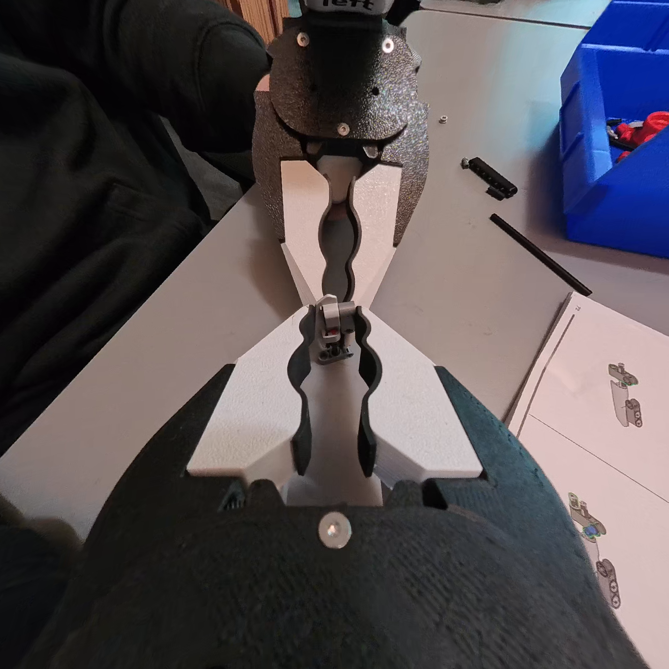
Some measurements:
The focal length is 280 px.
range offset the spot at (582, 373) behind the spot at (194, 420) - 100mm
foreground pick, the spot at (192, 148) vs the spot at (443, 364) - the spot at (443, 364)
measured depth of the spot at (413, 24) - 413mm
